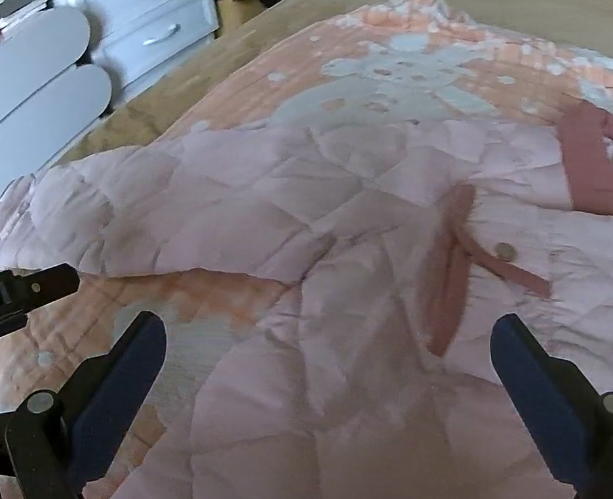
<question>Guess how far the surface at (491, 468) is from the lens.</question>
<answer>Roughly 189 millimetres from the viewpoint.</answer>
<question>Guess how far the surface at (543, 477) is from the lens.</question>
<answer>Roughly 178 millimetres from the viewpoint.</answer>
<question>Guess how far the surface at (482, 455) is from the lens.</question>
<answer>Roughly 194 millimetres from the viewpoint.</answer>
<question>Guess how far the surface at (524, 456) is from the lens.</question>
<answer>Roughly 189 millimetres from the viewpoint.</answer>
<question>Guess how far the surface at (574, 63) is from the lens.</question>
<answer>Roughly 450 millimetres from the viewpoint.</answer>
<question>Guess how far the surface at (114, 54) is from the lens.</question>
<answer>Roughly 1080 millimetres from the viewpoint.</answer>
